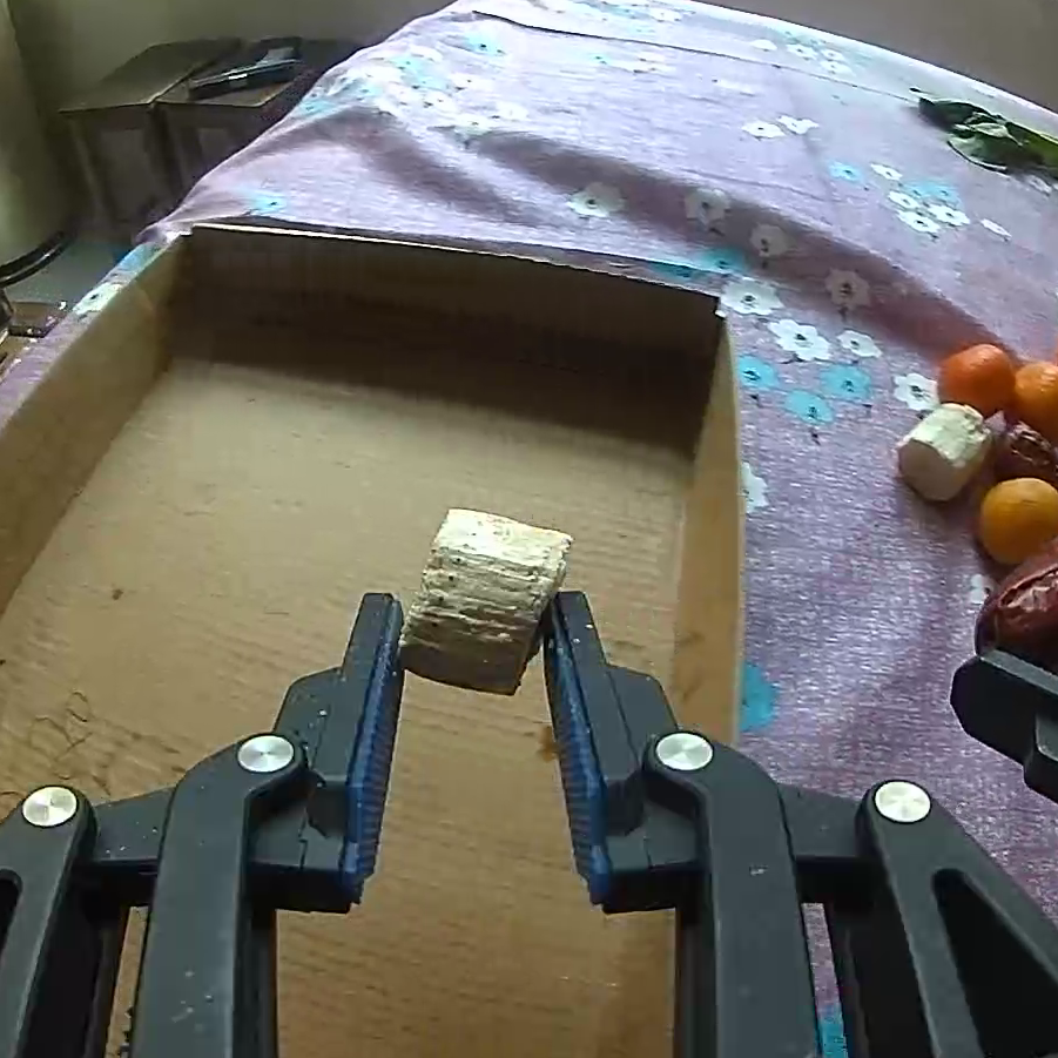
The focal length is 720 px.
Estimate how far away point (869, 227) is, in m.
0.332
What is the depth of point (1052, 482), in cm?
19.9
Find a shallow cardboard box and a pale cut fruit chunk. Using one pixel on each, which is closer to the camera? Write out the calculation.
Shallow cardboard box: pixel (714, 457), depth ≈ 20.9 cm
Pale cut fruit chunk: pixel (485, 612), depth ≈ 10.6 cm
Depths: 10.6 < 20.9
Closer: pale cut fruit chunk
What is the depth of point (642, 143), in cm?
38.9
